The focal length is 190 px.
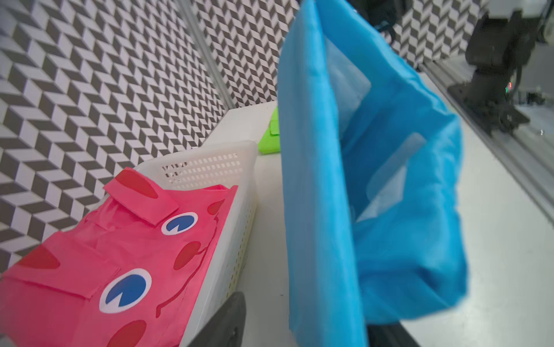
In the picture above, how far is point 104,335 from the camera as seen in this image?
0.576 feet

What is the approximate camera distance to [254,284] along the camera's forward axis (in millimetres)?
266

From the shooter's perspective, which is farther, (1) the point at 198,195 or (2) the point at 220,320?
(1) the point at 198,195

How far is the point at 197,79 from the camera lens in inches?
26.68

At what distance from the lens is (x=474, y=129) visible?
0.346m

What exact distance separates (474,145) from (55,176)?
0.718 metres

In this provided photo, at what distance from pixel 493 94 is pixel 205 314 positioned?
0.553 meters

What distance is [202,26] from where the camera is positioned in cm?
66.7

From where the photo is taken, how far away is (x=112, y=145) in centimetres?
42.0

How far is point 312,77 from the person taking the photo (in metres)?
0.077

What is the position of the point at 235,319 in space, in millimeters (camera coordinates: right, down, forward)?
(-19, 54, 79)

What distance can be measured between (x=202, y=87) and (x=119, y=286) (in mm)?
652

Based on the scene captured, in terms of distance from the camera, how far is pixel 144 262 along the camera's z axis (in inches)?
9.09

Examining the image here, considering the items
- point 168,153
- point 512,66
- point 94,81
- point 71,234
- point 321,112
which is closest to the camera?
point 321,112

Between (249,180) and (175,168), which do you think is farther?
(175,168)

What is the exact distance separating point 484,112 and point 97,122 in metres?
0.752

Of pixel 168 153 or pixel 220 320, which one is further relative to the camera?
pixel 168 153

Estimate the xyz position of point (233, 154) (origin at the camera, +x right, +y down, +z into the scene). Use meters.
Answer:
(-0.089, -0.038, 0.349)

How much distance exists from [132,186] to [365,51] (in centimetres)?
34.2

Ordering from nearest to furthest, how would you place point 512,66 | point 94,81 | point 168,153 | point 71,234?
point 71,234
point 512,66
point 94,81
point 168,153

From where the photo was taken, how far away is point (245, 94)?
31.25 inches

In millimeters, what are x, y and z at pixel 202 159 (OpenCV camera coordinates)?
(-152, -31, 364)

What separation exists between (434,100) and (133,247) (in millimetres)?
329
